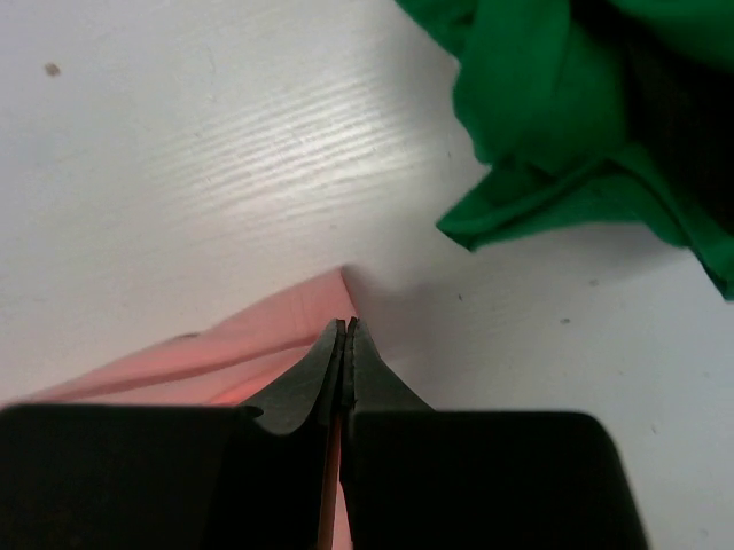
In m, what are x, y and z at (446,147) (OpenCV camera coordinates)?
(0.035, -0.060, 0.200)

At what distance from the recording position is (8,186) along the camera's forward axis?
21.7cm

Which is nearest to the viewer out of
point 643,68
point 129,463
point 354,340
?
point 129,463

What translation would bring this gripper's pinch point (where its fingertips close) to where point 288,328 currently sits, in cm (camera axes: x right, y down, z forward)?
(-3.3, 0.6, 7.4)

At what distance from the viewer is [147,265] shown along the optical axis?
22.1cm

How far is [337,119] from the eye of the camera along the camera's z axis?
0.201m

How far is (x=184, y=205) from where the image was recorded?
0.700ft

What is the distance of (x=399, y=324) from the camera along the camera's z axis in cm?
21.9

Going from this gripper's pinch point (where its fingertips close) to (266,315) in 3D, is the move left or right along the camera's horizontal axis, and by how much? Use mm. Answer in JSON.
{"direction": "left", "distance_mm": 44}

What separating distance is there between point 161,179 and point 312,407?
175 millimetres

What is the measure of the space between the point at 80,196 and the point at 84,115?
3.8cm

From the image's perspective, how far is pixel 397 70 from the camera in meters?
0.195

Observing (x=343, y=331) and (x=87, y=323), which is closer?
(x=343, y=331)

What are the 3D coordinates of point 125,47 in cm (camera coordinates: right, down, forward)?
(-10.9, -10.6, 20.0)

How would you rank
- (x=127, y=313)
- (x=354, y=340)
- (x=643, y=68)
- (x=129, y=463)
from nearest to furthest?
(x=129, y=463) < (x=643, y=68) < (x=354, y=340) < (x=127, y=313)

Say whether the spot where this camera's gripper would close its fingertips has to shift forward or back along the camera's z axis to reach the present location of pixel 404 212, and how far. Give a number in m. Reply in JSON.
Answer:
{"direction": "forward", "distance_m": 0.058}

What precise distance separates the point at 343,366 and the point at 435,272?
0.116 meters

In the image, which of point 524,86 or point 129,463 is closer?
point 129,463

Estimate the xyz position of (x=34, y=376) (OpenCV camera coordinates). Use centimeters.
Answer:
(-17.9, 5.1, 23.8)

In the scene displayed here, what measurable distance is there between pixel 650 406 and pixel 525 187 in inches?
6.64

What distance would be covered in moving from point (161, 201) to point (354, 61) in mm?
111

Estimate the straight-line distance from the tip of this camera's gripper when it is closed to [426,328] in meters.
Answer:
0.078

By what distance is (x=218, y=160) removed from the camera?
8.19 inches

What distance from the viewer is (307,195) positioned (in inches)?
8.21

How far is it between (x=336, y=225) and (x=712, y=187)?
0.487 ft

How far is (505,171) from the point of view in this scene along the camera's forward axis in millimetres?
115

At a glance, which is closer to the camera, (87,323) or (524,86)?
(524,86)
